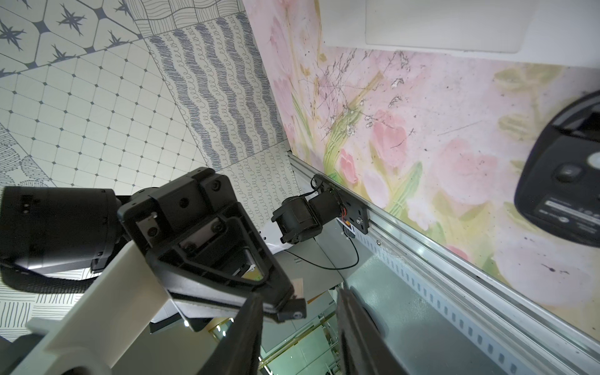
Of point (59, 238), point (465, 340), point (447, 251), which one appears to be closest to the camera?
point (59, 238)

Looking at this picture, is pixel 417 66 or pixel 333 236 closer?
pixel 417 66

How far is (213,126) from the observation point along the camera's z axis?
0.623 meters

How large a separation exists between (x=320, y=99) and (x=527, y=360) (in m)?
0.410

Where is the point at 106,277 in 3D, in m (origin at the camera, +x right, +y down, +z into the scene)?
(-0.113, 0.052, 0.124)

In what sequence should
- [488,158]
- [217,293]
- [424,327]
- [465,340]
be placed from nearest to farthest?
1. [217,293]
2. [488,158]
3. [465,340]
4. [424,327]

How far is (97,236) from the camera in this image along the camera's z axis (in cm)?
16.6

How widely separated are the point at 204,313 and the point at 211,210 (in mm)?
63

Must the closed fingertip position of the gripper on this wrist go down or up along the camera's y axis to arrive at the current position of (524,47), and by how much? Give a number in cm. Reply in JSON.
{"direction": "up", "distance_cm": 12.6}

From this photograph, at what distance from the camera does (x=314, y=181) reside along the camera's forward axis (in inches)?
22.46

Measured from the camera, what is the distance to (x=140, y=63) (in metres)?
0.513

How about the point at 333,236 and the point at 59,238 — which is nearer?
the point at 59,238

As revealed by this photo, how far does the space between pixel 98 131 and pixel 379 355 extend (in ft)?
2.320

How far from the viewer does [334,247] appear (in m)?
0.699

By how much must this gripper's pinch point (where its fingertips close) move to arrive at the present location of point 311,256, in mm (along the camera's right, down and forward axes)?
(57, 218, 735)

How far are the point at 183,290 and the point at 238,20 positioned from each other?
655 millimetres

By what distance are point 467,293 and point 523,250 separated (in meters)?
0.111

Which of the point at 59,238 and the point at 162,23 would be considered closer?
the point at 59,238

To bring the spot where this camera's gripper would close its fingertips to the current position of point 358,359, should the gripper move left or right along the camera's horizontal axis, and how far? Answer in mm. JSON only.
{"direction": "right", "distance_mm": 18}

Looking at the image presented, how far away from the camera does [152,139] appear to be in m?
0.570

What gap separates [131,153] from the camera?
1.830 ft

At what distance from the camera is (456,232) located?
0.781ft

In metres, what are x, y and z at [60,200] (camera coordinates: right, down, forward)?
(-0.172, 0.012, 0.153)

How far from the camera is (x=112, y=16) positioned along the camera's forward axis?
471mm

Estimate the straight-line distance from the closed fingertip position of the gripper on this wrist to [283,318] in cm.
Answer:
1.8

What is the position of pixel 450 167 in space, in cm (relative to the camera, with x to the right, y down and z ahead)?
(15.5, -1.4, 21.1)

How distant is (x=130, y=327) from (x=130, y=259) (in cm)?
3.7
